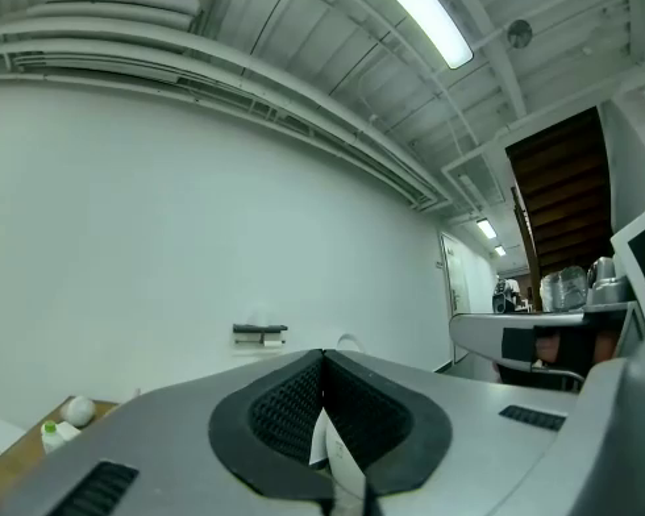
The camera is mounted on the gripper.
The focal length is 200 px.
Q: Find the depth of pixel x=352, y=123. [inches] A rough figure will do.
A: 55
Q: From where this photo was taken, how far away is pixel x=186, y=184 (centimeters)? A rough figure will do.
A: 103
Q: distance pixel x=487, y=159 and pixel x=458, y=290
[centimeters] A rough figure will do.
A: 217
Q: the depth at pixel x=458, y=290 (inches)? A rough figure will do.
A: 121
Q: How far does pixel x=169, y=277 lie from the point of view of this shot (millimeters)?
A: 883
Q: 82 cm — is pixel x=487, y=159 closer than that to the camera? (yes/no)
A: No.
